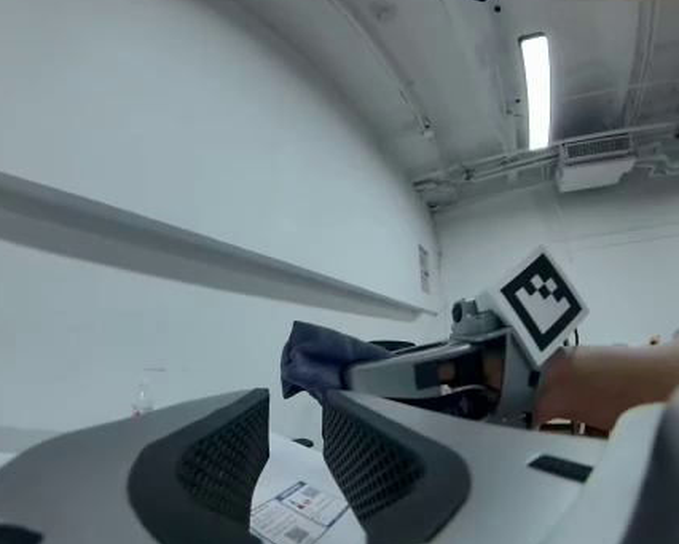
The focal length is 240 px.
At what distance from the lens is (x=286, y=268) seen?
117.4 centimetres

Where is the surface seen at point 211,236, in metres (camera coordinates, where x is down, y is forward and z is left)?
(-0.131, 0.782, 0.457)

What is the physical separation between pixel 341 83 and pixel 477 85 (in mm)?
1244

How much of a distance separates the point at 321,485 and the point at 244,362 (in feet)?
2.870

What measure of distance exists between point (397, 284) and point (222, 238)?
158.5cm

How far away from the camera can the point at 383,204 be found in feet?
6.896

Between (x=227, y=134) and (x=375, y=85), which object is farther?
(x=375, y=85)

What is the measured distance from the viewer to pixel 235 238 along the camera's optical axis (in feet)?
2.844

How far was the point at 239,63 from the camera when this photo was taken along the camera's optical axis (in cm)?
99.4

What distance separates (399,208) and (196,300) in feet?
6.895

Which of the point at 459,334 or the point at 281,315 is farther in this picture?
the point at 281,315

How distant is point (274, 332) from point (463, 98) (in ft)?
8.544

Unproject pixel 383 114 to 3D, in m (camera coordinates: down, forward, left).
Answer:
(-1.507, 2.114, -0.459)

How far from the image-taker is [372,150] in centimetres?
213.7

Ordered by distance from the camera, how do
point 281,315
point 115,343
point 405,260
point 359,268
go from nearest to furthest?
point 115,343 → point 281,315 → point 359,268 → point 405,260

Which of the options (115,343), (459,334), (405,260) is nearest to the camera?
(459,334)

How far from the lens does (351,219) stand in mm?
1604

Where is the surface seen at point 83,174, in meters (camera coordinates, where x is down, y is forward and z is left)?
(-0.302, 0.440, 0.729)

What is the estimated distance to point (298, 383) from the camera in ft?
0.594

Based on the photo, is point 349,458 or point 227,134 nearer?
point 349,458

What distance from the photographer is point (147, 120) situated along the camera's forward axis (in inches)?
24.01

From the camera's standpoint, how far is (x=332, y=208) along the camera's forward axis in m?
1.443

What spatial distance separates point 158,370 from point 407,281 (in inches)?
81.60
